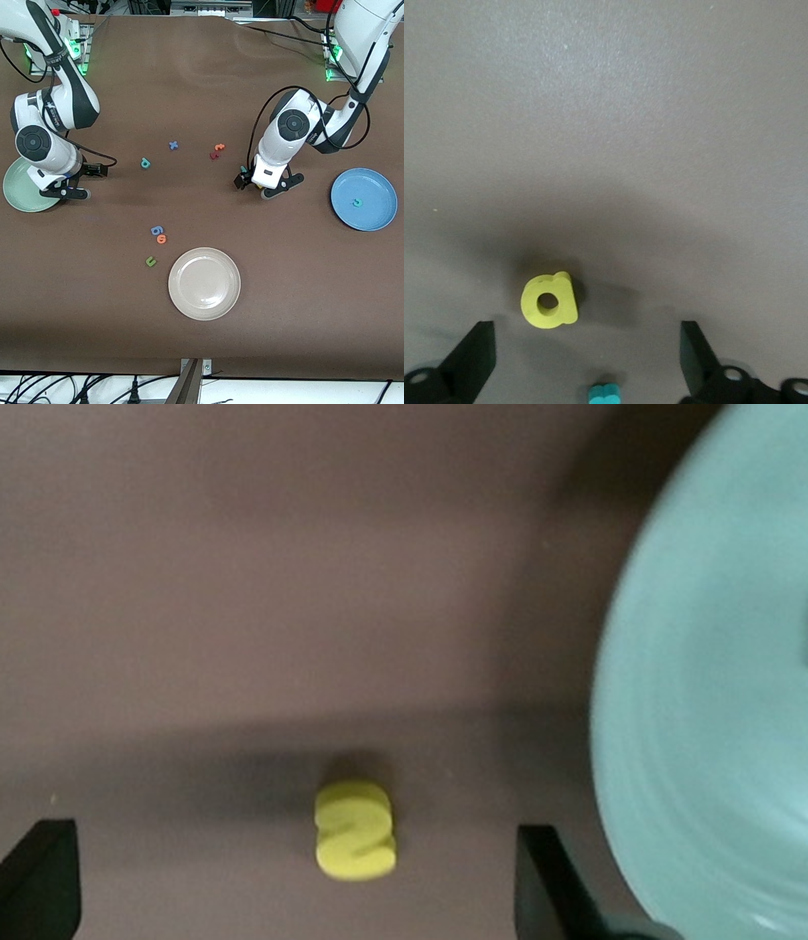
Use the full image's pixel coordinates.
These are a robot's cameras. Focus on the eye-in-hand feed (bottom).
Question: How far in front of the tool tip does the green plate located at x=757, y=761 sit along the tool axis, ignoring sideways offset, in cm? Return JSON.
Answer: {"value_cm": 2.9}

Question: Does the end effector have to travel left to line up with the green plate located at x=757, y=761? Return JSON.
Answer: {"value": false}

